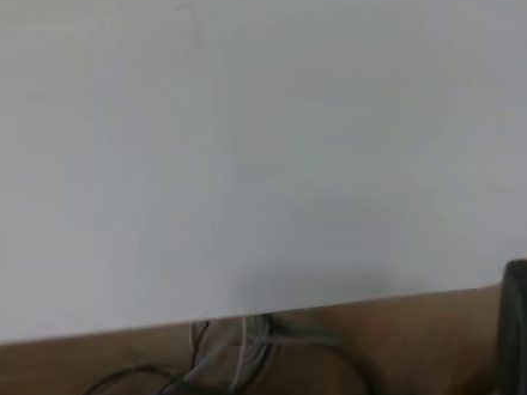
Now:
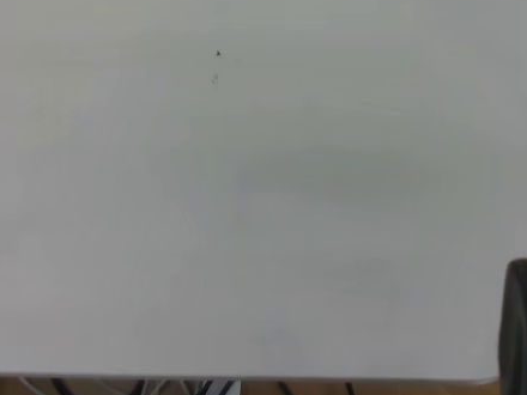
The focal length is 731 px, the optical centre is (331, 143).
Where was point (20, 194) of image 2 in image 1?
[39, 175]
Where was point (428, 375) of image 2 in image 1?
[441, 288]
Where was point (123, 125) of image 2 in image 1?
[117, 89]
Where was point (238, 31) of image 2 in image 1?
out of view
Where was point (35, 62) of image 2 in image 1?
[14, 35]
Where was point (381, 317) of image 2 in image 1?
[393, 242]
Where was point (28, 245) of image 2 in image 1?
[60, 223]
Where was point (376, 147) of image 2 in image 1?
[366, 76]
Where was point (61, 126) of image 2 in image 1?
[58, 100]
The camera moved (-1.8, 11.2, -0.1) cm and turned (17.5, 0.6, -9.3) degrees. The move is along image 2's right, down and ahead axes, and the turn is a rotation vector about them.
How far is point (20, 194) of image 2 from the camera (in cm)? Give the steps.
In image 1: (39, 175)
Lens distortion: small
Corrected for the turn = (39, 175) rotated by (-17.5, -0.6, 9.3) degrees = (-6, 356)
Disparity in y = 356 − 194 = 162 px
Pixels from centre = 356 − 143 = 213 px
Depth = (focal length × move down − pixels from centre × move ahead) / disparity = (731 × 11.2 − 213 × (-0.1)) / 162 = (8187.2 − (-21.3)) / 162 = 8208.5 / 162 = 50.7 cm
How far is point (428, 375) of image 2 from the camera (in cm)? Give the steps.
In image 1: (441, 288)
Lens distortion: small
Corrected for the turn = (441, 288) rotated by (-17.5, -0.6, 9.3) degrees = (399, 560)
Disparity in y = 560 − 375 = 185 px
Pixels from centre = 560 − 143 = 417 px
Depth = (focal length × move down − pixels from centre × move ahead) / disparity = (731 × 11.2 − 417 × (-0.1)) / 185 = (8187.2 − (-41.7)) / 185 = 8228.9 / 185 = 44.5 cm
